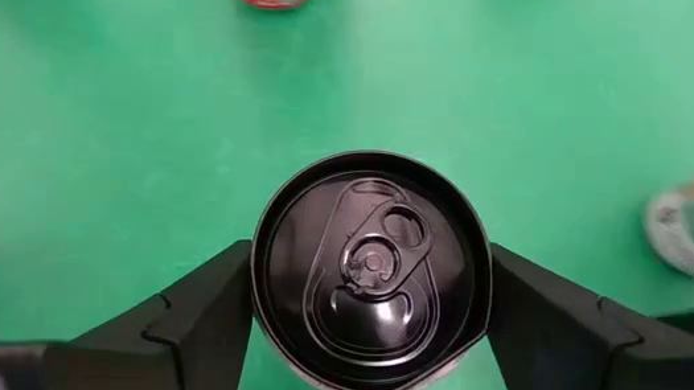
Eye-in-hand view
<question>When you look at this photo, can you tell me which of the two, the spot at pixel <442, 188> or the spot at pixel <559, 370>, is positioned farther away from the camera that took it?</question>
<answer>My answer is the spot at pixel <442, 188>.</answer>
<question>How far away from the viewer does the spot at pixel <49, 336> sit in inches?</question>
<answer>About 8 inches from the camera.</answer>
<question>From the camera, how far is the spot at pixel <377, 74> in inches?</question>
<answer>Around 12 inches.</answer>
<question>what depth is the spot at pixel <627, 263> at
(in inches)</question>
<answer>Somewhere near 10 inches.</answer>
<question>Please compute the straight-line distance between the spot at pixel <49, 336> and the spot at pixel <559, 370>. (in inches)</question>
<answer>It comes to 10 inches.</answer>
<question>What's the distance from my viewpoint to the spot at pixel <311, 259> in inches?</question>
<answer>Depth: 3 inches.</answer>
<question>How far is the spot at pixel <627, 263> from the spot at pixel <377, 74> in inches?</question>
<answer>It comes to 8 inches.</answer>
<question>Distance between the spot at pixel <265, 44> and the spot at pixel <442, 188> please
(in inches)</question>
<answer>Close to 10 inches.</answer>
